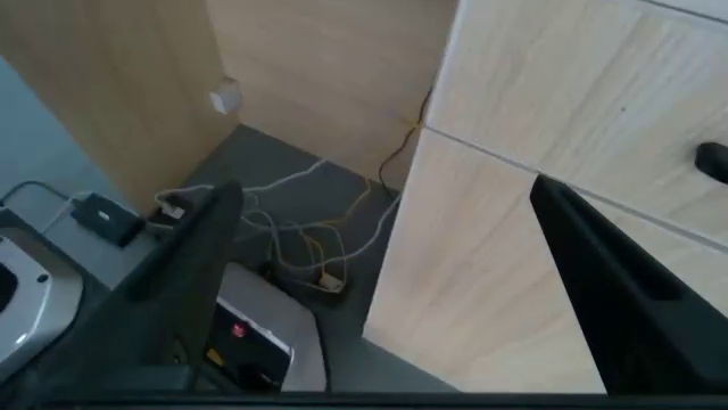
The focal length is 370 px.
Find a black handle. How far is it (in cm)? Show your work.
Position in the image: (706, 165)
Opposite edges: (711, 142), (711, 177)
Size in the image = 177 - 142 = 35 px
Real size ≈ 2.2 cm
Depth = focal length * real size / size in the image = 370 * 2.2 / 35 = 23.3 cm
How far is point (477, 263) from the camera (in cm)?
45.5
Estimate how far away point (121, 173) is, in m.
1.003
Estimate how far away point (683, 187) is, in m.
0.274
